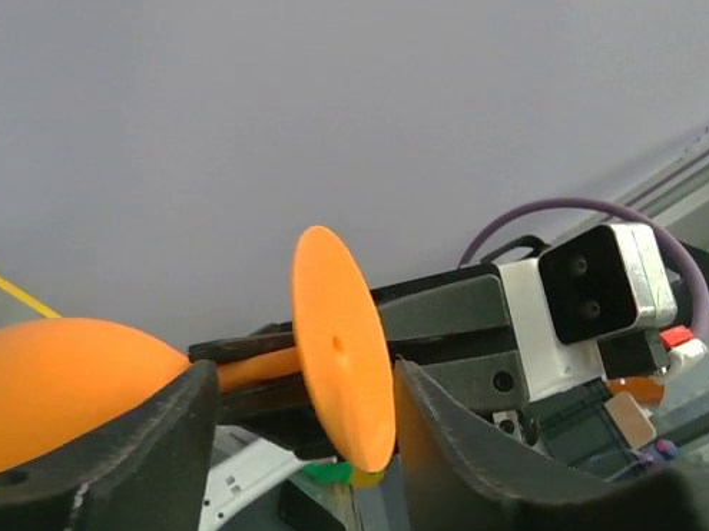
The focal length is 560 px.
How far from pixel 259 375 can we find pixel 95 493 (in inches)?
4.30

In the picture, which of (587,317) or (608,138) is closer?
(587,317)

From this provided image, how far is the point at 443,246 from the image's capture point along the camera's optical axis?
737 mm

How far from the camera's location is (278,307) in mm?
759

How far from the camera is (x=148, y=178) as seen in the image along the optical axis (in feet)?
2.006

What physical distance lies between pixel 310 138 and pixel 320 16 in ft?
0.402

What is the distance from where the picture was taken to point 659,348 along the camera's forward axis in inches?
8.46

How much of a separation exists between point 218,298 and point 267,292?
0.212 ft

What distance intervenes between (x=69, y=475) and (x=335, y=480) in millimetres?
1028

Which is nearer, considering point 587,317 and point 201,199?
point 587,317

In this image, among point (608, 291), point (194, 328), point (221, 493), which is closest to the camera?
point (608, 291)

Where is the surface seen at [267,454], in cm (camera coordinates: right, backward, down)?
(-8.8, -54.9, 19.0)

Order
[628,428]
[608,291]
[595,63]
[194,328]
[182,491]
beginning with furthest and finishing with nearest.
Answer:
[628,428] → [194,328] → [595,63] → [608,291] → [182,491]

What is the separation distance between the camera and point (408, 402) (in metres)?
0.120

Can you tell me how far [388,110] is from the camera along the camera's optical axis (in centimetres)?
60.6

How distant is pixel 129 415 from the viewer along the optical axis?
10.0cm

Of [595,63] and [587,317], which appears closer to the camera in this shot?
[587,317]

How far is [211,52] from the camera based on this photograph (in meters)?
0.543

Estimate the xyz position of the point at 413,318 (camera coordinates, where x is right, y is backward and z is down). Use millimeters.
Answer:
(22, -215, 20)

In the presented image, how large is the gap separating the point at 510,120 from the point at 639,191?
8.41 inches

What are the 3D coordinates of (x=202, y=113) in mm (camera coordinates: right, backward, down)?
(-156, -578, -155)

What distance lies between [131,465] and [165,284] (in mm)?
657

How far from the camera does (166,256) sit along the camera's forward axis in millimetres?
679
